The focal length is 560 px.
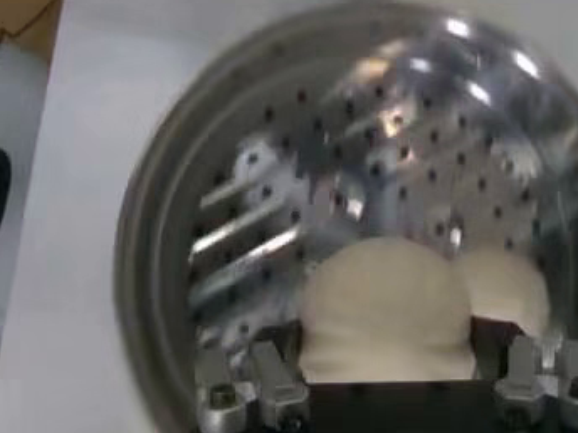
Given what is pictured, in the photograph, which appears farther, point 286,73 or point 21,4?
point 21,4

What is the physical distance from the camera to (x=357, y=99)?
1.226ft

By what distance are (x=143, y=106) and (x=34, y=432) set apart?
11.49 inches

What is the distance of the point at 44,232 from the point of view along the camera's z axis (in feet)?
1.68

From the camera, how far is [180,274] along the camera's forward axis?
36.0 cm

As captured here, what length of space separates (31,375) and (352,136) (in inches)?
13.42

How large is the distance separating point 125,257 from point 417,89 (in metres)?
0.21

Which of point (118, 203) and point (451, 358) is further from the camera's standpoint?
point (118, 203)

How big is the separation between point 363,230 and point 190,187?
11.5cm

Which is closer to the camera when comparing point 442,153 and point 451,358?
point 451,358

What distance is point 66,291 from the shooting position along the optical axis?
0.51 m

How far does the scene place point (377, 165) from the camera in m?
0.37

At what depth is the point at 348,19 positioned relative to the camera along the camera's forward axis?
12.18 inches

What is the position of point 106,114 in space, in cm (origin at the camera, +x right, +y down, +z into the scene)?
(-16.1, -9.1, 52.5)

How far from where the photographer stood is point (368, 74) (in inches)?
14.62

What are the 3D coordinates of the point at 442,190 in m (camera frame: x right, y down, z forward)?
(0.106, -0.018, 0.369)

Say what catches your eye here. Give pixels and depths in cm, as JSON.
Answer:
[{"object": "cream-white baozi", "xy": [387, 307], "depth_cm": 22.8}]

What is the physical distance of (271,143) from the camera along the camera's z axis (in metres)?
0.37
